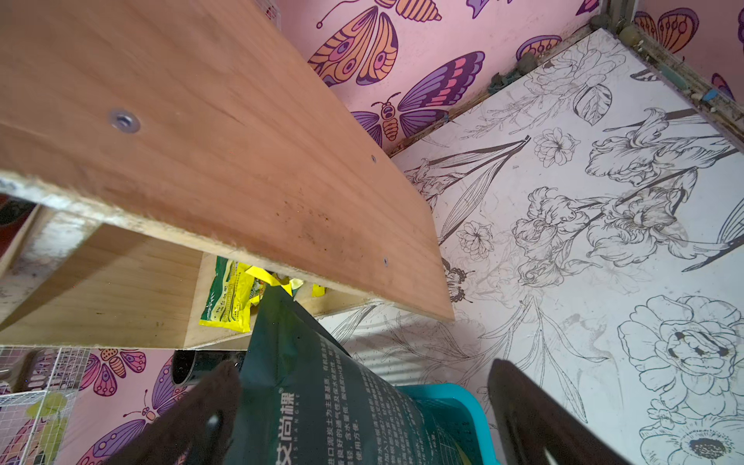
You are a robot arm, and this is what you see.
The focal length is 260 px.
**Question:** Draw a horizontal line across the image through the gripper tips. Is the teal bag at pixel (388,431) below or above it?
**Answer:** below

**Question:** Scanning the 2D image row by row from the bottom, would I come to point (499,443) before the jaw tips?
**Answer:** yes

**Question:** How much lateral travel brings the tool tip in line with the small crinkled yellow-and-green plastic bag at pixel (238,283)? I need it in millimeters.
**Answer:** 160 mm left

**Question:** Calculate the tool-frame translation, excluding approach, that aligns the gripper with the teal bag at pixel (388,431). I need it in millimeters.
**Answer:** 16 mm right and 117 mm down

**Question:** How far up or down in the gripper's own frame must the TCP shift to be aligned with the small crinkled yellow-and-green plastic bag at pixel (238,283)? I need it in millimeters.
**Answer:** 115 mm down

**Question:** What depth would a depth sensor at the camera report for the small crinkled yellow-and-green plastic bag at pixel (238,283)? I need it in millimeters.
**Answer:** 326 mm

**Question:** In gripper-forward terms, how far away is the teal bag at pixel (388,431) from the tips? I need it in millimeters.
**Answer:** 44 mm

